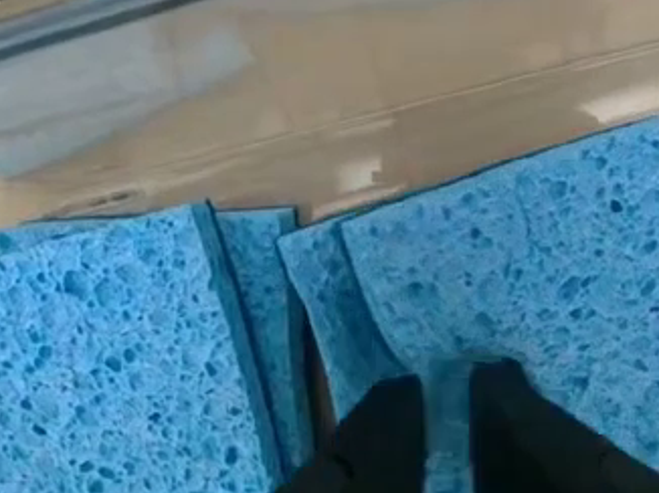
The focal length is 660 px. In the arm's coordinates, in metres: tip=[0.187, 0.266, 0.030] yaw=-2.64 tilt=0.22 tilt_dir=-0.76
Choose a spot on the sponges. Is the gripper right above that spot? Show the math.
Sponges: at (330, 356)
Going straight down, the gripper lands at: (433, 332)
Gap right in the image ≈ -0.019 m
Gap up in the image ≈ 0.003 m
Image right, in the arm's axes = (cos(yaw), sin(yaw)) = (cos(-2.64), sin(-2.64)) = (-0.877, -0.481)
Image up, in the arm's axes = (-sin(yaw), cos(yaw)) = (0.481, -0.877)
Move = gap right × image right + gap up × image up = -0.019 × (-0.877, -0.481) + 0.003 × (0.481, -0.877) = (0.018, 0.007) m
Goal = tip + move = (0.187, 0.266) + (0.018, 0.007) = (0.205, 0.273) m
Distance to move = √(0.018² + 0.007²) = 0.019 m
Lined up (within 0.02 m)? 0.019 < 0.02, so yes
